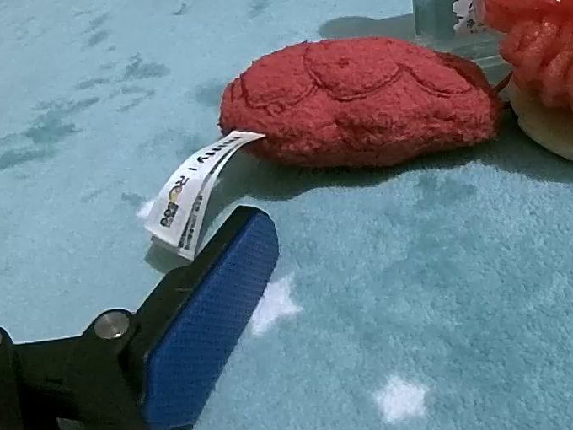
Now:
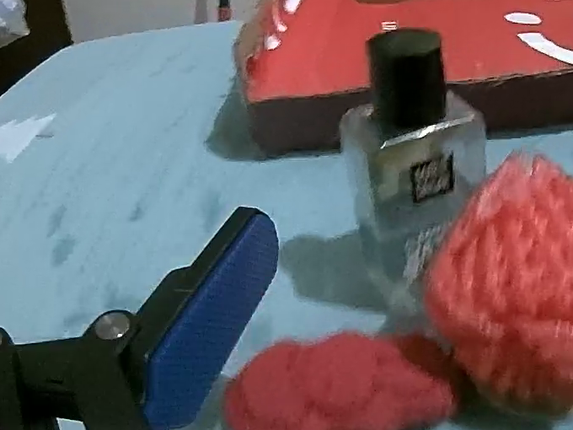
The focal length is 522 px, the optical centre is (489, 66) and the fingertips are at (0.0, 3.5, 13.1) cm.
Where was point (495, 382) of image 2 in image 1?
[545, 74]
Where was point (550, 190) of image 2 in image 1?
out of view
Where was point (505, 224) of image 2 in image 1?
out of view
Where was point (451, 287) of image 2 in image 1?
out of view
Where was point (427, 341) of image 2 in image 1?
[468, 62]
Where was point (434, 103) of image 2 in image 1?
out of view
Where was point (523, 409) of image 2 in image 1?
out of view
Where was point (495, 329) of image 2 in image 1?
out of view
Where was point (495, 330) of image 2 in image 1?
out of view
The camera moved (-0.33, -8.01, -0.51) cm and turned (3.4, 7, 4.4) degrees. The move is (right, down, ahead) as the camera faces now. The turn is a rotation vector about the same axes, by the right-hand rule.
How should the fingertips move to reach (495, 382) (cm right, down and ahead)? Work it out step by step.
Same point in image 1: (545, 74)
Lens distortion: too large to triangulate
Estimated depth ≈ 12.7 cm
Right of the camera ≈ 0.2 cm
Down from the camera ≈ 8.8 cm
Offset = (right, down, depth) − fingertips = (0.2, 8.8, 12.7) − (0.0, 3.5, 13.1) = (0.2, 5.3, -0.4) cm
If I closed now, would that point be between the fingertips? no
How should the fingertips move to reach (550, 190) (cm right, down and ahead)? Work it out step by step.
Same point in image 1: out of view, so can't triangulate
Estimated depth ≈ 15.8 cm
Right of the camera = (x − centre x) × depth ÷ focal length = (550 − 489) × 15.8 ÷ 522 = 1.8 cm
Down from the camera = (y − centre y) × depth ÷ focal length = (190 − 66) × 15.8 ÷ 522 = 3.8 cm
Offset = (right, down, depth) − fingertips = (1.8, 3.8, 15.8) − (0.0, 3.5, 13.1) = (1.8, 0.3, 2.7) cm
If I closed now, would that point be between the fingertips? no
